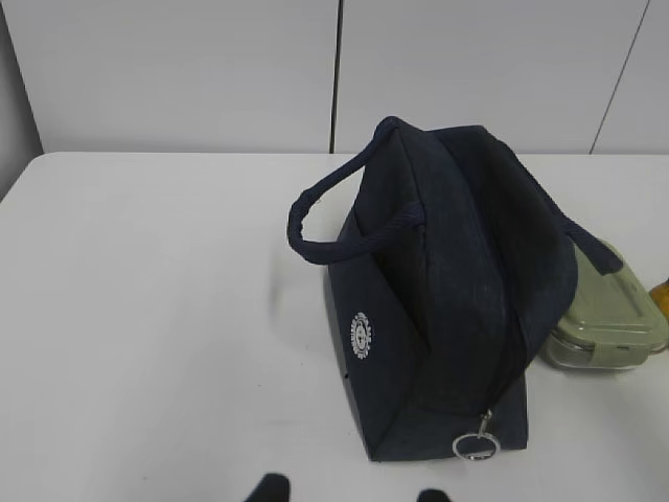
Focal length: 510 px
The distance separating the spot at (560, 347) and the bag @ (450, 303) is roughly 16.8 cm.
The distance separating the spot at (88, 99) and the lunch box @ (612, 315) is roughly 61.3 cm.
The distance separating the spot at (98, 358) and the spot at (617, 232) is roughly 54.9 cm.
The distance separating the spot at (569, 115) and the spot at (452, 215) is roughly 47.4 cm.
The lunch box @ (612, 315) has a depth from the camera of 40.9 cm.
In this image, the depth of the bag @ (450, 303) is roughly 29.7 cm.
